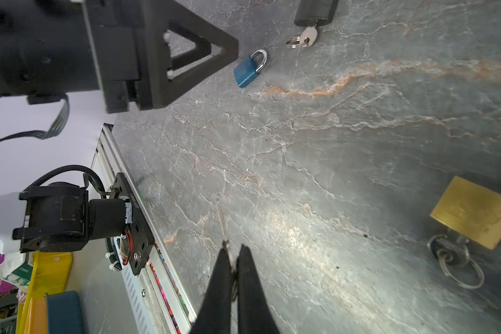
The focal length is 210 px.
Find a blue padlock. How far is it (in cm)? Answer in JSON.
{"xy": [244, 73], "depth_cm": 23.0}
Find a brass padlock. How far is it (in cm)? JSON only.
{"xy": [480, 213], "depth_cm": 10.3}
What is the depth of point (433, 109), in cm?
12.8
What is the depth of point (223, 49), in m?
0.169
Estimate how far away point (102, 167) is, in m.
0.564
